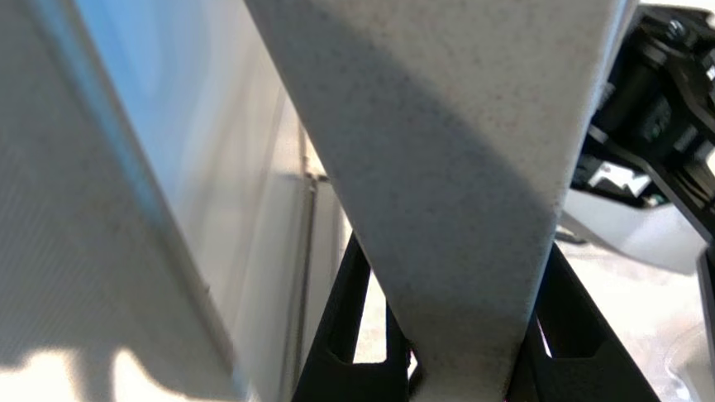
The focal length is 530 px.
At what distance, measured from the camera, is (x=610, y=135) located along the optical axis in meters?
0.814

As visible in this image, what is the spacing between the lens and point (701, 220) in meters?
0.663

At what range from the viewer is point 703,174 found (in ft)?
2.392

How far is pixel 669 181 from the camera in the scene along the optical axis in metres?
0.726

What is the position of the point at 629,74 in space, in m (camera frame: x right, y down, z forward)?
(0.401, -0.186, 0.752)

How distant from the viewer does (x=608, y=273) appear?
1.319m

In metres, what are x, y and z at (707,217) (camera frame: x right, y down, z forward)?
(0.464, 0.022, 0.664)

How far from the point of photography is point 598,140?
2.664ft

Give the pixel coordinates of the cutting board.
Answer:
(440, 122)

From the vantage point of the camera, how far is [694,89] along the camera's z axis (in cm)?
72.1

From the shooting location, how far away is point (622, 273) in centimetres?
131.4
